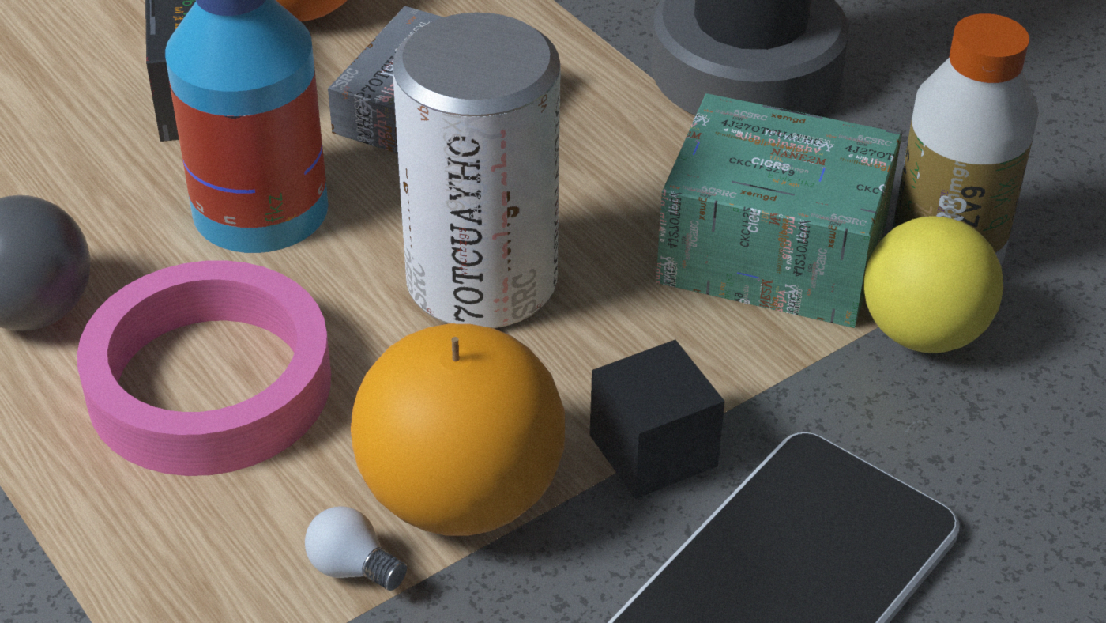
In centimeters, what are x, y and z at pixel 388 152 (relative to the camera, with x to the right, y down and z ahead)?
(-7.8, -7.5, 87.1)

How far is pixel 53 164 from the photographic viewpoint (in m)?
0.862

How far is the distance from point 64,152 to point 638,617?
0.379 meters

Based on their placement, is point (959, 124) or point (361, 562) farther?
point (959, 124)

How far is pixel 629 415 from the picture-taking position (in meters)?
0.698

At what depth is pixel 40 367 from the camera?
2.515ft

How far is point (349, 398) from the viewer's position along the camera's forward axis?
755mm

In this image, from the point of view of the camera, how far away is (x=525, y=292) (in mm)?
773

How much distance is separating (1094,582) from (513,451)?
0.226m

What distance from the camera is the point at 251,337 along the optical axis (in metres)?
0.780

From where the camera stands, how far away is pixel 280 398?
0.721m

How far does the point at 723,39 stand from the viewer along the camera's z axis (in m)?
0.875

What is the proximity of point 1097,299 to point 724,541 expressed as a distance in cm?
22.5

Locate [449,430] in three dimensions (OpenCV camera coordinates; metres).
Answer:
(-0.037, 0.042, 0.654)

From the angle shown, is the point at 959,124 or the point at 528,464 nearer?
the point at 528,464

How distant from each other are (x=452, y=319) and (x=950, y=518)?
22.2 centimetres

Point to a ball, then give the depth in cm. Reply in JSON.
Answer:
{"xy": [39, 262], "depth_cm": 74.6}
